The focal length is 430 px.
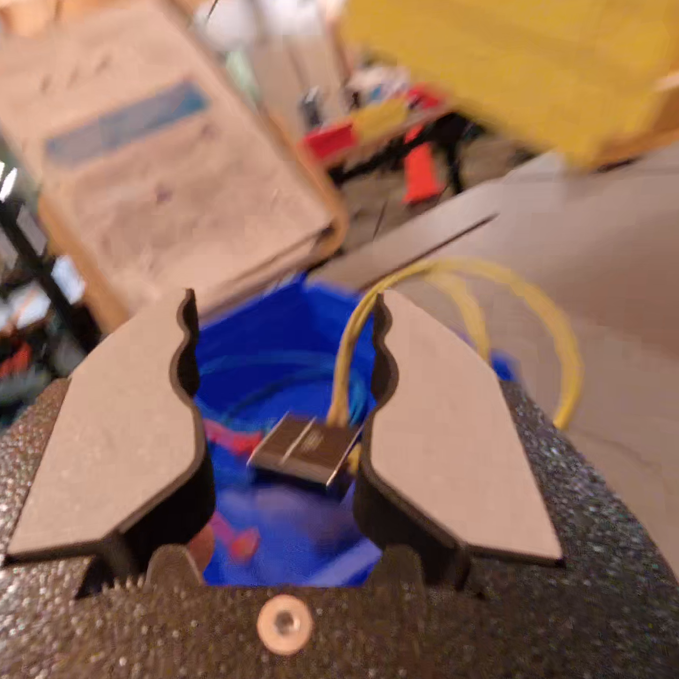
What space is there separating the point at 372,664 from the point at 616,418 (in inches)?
12.68

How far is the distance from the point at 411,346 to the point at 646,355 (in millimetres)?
332

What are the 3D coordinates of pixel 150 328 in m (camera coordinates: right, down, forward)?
(-0.047, -0.003, 0.100)

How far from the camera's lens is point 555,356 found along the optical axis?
38.8 centimetres

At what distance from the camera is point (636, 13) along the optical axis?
0.206 m

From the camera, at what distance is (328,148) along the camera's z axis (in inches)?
75.34

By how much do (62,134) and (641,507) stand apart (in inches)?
25.18

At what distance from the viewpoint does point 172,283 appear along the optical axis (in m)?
0.483

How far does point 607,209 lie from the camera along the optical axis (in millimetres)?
609

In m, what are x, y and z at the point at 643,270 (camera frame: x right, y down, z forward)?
(0.288, -0.068, 0.460)

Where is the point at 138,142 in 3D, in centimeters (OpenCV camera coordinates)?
(-25.6, -24.6, 50.4)

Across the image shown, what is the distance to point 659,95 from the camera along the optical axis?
8.40 inches

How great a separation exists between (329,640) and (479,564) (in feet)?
0.082

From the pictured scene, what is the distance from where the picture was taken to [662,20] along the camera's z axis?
7.89 inches

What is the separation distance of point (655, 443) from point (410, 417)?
278 millimetres

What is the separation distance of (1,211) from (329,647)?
0.931 m

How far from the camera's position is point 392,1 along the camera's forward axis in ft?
1.027

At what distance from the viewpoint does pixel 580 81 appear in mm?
238
